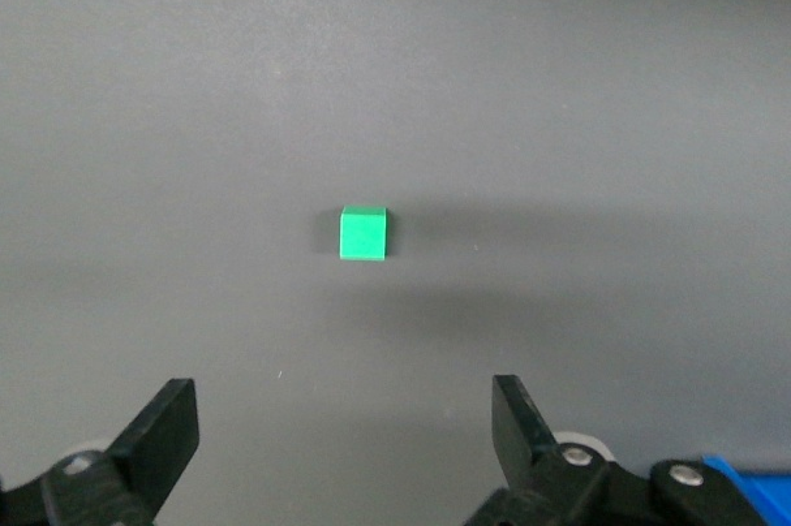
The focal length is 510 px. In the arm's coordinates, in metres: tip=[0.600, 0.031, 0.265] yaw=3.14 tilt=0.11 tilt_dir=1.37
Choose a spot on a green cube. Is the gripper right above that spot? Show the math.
Green cube: at (361, 223)
Going straight down, the gripper lands at: (371, 237)
Error right in the image ≈ -0.007 m
Error up in the image ≈ 0.012 m
Image right, in the arm's axes = (cos(yaw), sin(yaw)) = (cos(3.14), sin(3.14)) = (-1.000, 0.002)
Image up, in the arm's axes = (-sin(yaw), cos(yaw)) = (-0.002, -1.000)
Move = error right × image right + error up × image up = -0.007 × (-1.000, 0.002) + 0.012 × (-0.002, -1.000) = (0.007, -0.012) m
Target = tip + move = (0.600, 0.031) + (0.007, -0.012) = (0.607, 0.019) m
Distance to move = √(0.007² + (-0.012)²) = 0.014 m
Lined up (within 0.02 m)? 0.014 < 0.02, so yes
